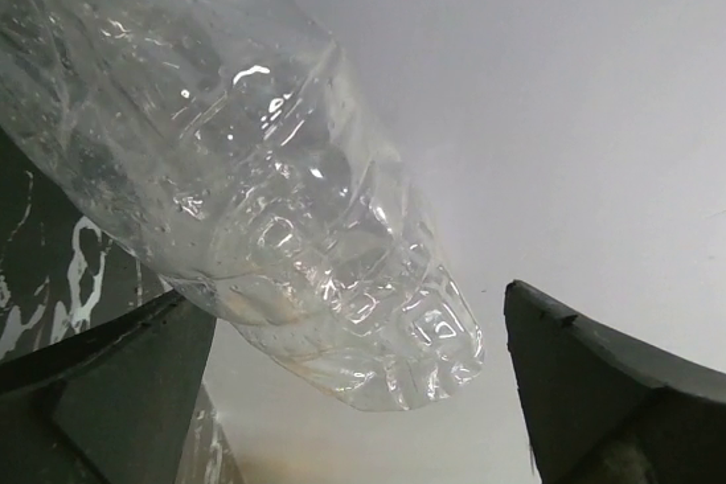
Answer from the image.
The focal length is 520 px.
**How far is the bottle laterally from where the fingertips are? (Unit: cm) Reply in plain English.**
Taken left-right from the claw, the bottle is located 4.4 centimeters left.

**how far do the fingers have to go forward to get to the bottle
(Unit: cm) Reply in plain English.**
The approach depth from the fingertips to the bottle is about 1.4 centimeters.

